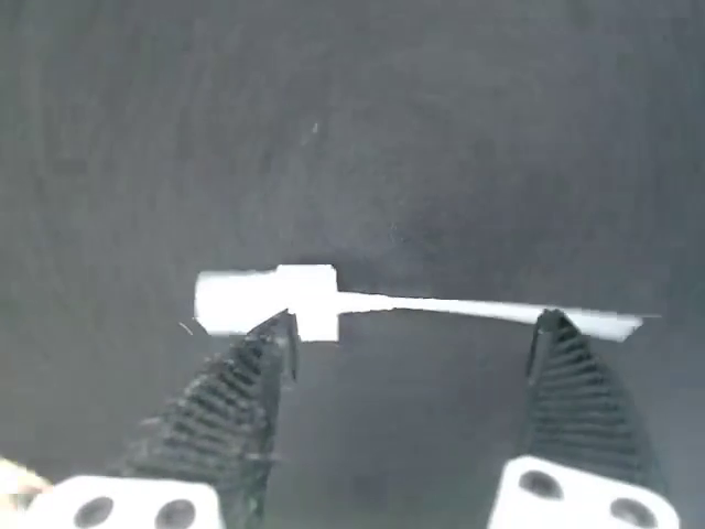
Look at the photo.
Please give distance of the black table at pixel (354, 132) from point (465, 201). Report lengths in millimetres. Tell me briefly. Measured point to point, the black table at pixel (354, 132) and point (465, 201) are 43 mm apart.
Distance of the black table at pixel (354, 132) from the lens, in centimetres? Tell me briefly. In camera coordinates, the black table at pixel (354, 132) has a depth of 15.3 cm.
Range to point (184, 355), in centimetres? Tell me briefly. The depth of point (184, 355) is 17.7 cm.
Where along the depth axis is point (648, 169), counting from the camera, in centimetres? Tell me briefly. Point (648, 169) lies at roughly 16.3 cm from the camera.
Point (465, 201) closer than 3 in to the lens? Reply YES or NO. NO
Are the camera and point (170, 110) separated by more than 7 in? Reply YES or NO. NO
